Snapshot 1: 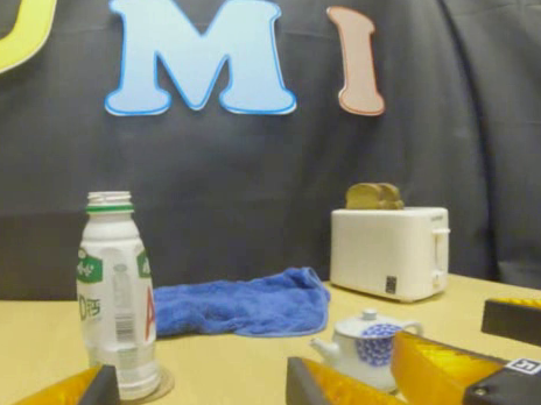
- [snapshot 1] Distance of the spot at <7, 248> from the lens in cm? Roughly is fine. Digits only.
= 56
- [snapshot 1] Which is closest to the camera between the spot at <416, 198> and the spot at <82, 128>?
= spot at <82, 128>
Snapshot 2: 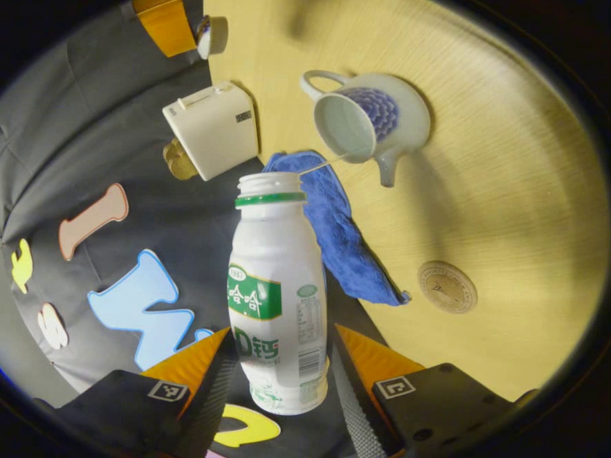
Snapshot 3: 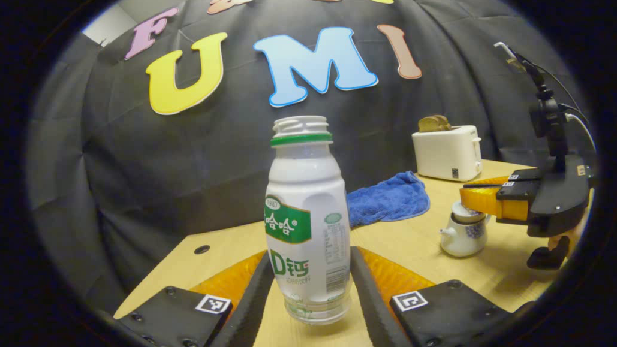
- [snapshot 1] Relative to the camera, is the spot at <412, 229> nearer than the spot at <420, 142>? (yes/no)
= Yes.
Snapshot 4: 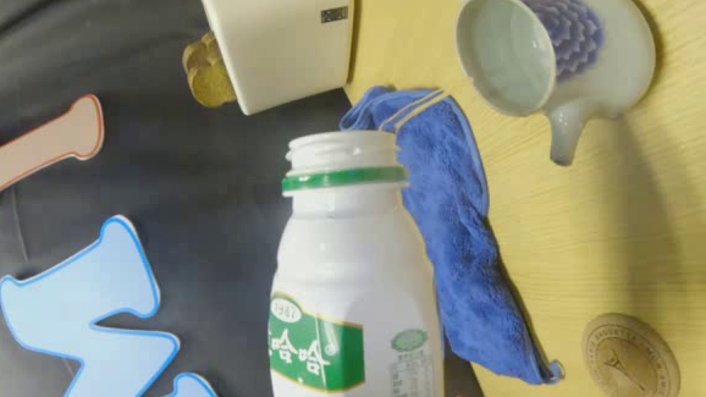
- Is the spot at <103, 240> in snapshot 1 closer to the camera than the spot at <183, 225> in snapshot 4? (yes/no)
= Yes.
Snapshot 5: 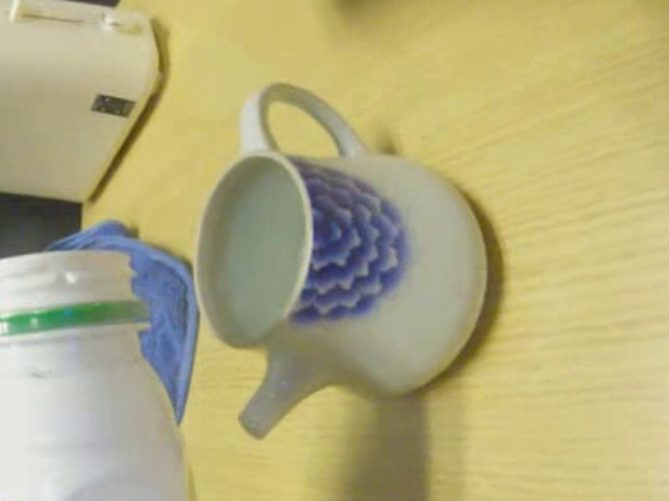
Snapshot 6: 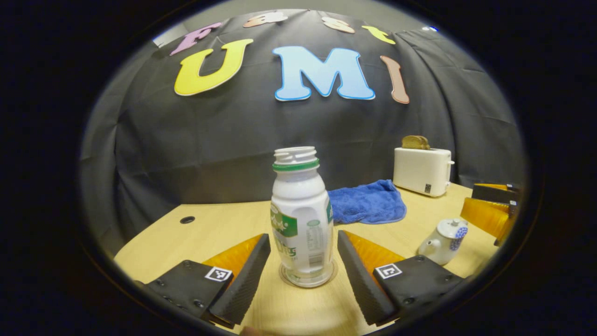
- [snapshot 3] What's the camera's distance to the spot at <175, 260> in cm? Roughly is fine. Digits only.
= 42
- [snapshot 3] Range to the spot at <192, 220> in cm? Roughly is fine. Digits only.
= 59
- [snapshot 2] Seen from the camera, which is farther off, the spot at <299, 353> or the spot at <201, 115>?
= spot at <201, 115>
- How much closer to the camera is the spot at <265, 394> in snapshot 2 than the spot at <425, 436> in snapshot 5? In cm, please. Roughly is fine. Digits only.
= 10
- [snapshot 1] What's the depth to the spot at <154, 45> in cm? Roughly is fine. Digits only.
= 69
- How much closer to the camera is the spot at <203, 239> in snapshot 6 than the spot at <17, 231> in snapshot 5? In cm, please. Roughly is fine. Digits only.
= 31
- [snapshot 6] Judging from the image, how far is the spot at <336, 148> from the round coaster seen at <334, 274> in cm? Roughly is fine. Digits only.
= 44
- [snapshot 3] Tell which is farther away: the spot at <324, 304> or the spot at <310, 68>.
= spot at <310, 68>
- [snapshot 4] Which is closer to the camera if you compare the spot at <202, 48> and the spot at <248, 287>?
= spot at <202, 48>
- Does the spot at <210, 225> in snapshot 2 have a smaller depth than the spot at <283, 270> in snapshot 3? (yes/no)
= No.
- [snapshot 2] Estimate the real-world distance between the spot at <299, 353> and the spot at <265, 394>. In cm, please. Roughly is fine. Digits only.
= 5
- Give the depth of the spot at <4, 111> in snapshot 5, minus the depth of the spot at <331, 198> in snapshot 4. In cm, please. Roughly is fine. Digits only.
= 35
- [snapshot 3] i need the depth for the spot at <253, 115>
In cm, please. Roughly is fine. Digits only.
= 56
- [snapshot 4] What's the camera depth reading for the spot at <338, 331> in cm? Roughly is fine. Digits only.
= 8
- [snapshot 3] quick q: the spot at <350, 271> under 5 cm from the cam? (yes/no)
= No.
